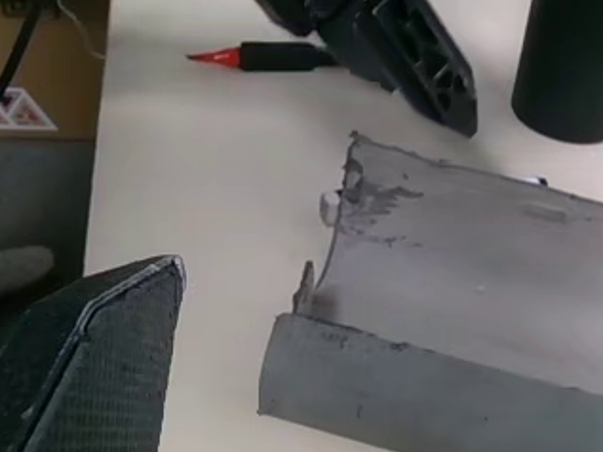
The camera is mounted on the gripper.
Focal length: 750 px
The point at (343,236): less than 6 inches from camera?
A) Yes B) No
B) No
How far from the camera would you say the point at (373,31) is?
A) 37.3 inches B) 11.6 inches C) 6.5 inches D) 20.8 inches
B) 11.6 inches
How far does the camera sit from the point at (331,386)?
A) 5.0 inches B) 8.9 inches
B) 8.9 inches
